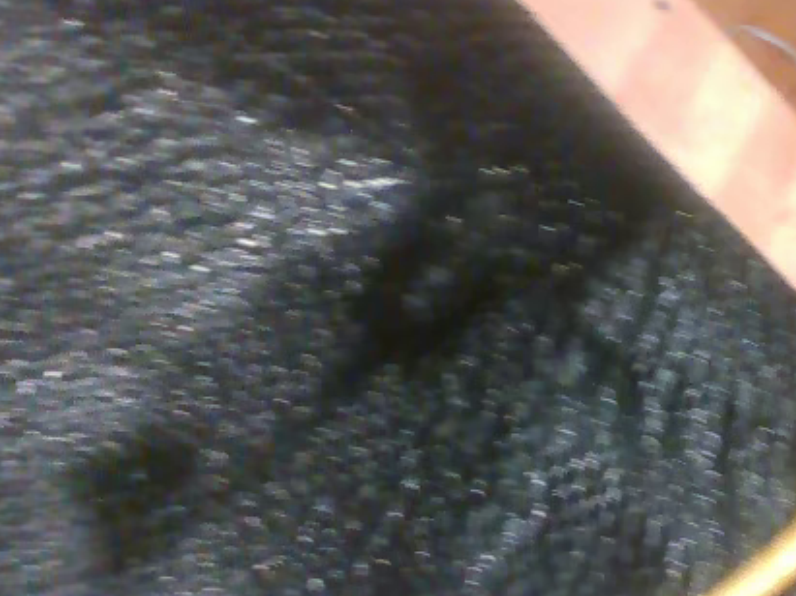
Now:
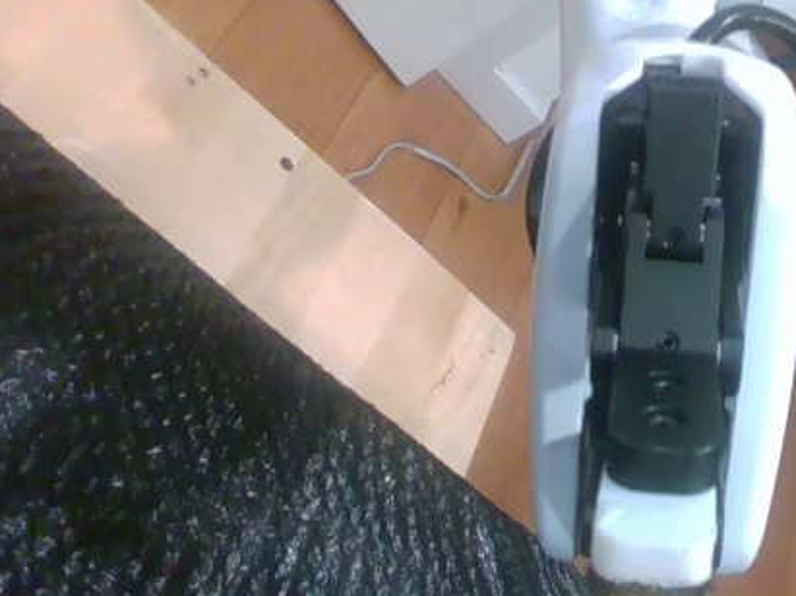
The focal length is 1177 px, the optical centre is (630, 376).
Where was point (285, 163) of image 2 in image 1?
[659, 4]
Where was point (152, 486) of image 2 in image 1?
[542, 256]
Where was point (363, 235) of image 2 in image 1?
[721, 75]
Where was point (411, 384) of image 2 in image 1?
[753, 217]
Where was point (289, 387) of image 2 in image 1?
[656, 189]
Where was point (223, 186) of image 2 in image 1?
[604, 19]
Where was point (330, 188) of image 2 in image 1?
[695, 28]
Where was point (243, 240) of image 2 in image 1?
[617, 70]
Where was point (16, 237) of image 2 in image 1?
[452, 32]
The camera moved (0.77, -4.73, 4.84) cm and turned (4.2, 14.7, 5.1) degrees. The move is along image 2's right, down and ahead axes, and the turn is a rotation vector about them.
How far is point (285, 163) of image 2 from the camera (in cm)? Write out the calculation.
In image 1: (659, 4)
Lens distortion: small
Corrected for the turn = (659, 4) rotated by (-4.2, -14.7, -5.1) degrees = (325, 100)
Disparity in y = 100 − 163 = -63 px
Pixels from centre = 100 − 376 = -276 px
Depth = (focal length × move down − pixels from centre × move ahead) ÷ disparity = (1177 × (-4.73) − (-276) × 4.84) ÷ (-63) = (-5567.21 − (-1335.84)) ÷ (-63) = -4231.37 ÷ (-63) = 67.2 cm
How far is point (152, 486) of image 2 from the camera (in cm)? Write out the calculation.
In image 1: (542, 256)
Lens distortion: small
Corrected for the turn = (542, 256) rotated by (-4.2, -14.7, -5.1) degrees = (220, 361)
Disparity in y = 361 − 486 = -125 px
Pixels from centre = 361 − 376 = -15 px
Depth = (focal length × move down − pixels from centre × move ahead) ÷ disparity = (1177 × (-4.73) − (-15) × 4.84) ÷ (-125) = (-5567.21 − (-72.6)) ÷ (-125) = -5494.61 ÷ (-125) = 44.0 cm
